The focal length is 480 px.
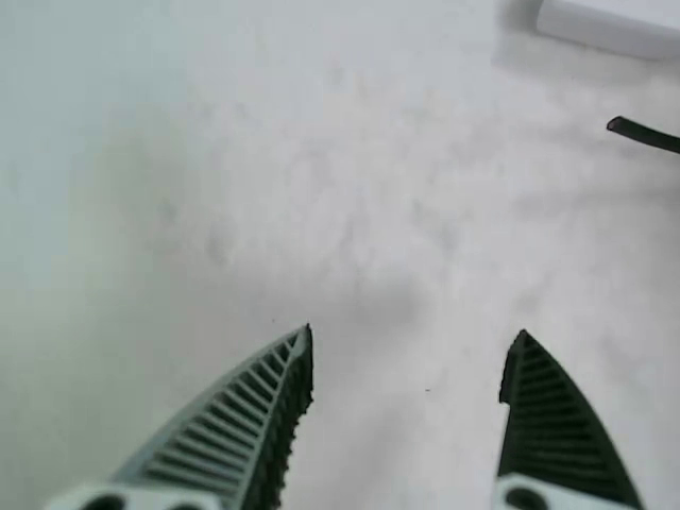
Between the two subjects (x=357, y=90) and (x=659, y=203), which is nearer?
(x=659, y=203)

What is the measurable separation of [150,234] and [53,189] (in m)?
0.051

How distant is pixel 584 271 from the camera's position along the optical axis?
157mm

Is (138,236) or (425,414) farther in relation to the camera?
(138,236)

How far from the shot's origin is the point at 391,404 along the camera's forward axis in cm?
16.2

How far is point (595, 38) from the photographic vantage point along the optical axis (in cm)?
16.2

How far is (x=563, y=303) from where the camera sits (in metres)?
0.156

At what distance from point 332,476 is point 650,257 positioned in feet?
0.413

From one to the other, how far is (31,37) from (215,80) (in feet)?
0.320

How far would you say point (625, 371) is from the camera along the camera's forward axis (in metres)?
0.150

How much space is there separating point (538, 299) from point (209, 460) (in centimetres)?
11.8

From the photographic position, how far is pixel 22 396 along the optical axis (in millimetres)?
189

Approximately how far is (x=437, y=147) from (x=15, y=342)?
7.19 inches

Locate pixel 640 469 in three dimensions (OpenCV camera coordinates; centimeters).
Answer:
(9.0, 6.5, 14.5)

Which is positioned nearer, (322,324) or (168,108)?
(322,324)

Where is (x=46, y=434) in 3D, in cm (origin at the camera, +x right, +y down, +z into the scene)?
(-11.3, 6.8, 18.4)

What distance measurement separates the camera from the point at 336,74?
186 millimetres

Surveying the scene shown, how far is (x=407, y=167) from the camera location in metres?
0.174

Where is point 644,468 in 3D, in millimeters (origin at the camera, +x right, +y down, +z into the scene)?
(92, 64, 145)

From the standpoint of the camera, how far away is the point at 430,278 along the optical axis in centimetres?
16.6

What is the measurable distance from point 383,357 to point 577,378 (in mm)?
62
